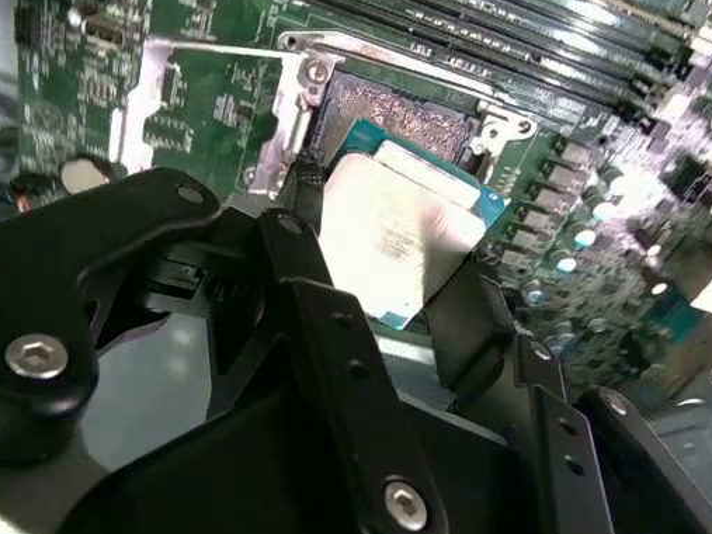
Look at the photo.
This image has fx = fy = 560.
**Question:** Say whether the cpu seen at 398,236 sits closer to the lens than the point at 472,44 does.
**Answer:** Yes.

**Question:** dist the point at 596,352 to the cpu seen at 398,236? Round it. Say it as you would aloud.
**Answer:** Eighteen centimetres.

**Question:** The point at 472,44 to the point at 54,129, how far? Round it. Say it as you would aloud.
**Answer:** Seventeen centimetres.

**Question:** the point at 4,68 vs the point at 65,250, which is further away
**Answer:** The point at 4,68.

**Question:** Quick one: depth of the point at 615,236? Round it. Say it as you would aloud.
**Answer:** Twenty-four centimetres.

